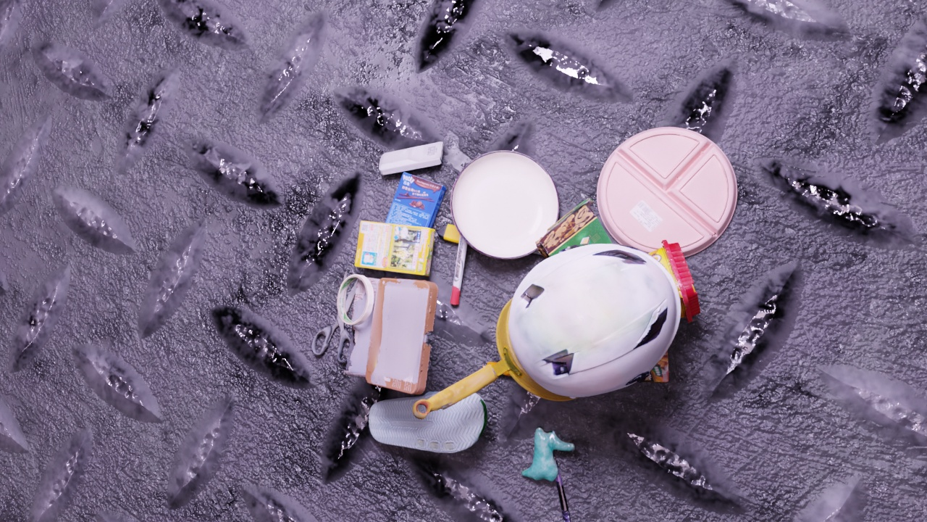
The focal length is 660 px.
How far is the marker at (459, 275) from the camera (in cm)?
119.7
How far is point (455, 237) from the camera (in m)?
1.190
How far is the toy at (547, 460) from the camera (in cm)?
113.7
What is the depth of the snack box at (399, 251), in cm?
121.3
